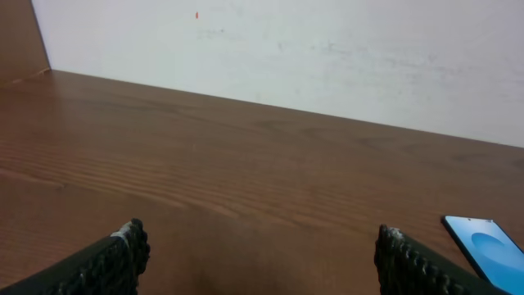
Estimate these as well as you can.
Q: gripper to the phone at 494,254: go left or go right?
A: Right.
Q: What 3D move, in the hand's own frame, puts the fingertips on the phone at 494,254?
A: 0.274 m right; 0.180 m down; 0.156 m forward.
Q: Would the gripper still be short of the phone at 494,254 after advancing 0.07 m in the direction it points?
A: Yes.
